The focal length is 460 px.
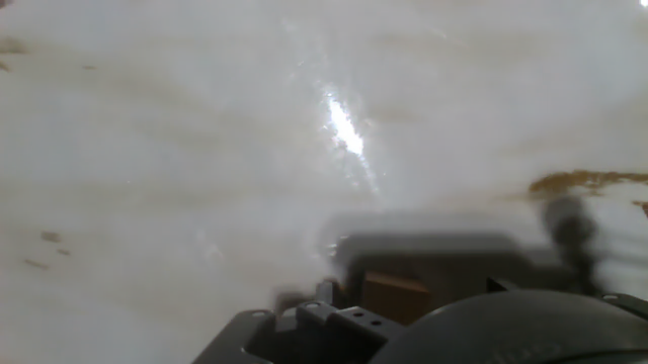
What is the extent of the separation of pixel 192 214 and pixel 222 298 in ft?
0.157

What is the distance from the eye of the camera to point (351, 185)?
0.247 m

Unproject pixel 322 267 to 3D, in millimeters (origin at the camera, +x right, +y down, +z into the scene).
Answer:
(-4, 45, 246)

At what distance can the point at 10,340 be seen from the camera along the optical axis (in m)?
0.247

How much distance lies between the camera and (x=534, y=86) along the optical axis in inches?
9.69

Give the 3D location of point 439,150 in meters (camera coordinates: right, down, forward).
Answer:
(0.059, -0.018, 0.246)

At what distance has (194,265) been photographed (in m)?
0.247

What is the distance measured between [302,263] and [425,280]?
6.7cm

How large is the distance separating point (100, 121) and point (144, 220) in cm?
5.9

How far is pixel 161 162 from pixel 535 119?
0.202 m

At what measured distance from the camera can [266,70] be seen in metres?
0.249

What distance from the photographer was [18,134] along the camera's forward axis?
25.1cm

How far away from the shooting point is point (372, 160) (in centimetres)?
24.7

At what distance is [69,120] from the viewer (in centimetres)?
25.0

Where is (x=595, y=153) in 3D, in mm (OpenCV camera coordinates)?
(141, -16, 245)

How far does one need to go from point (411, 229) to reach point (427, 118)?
0.060 m

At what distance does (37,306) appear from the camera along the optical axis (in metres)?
0.248

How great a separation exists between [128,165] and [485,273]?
0.658 feet
